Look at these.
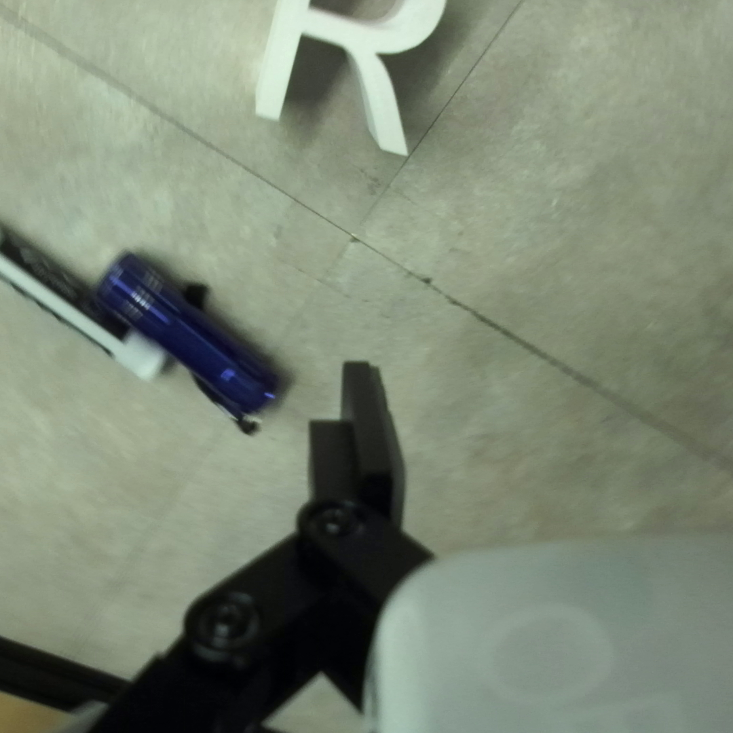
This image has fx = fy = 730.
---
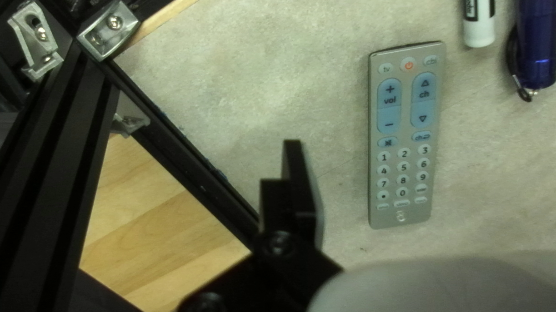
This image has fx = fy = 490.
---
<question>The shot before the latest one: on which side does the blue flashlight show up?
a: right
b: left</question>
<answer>b</answer>
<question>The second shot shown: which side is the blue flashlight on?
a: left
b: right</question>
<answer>b</answer>
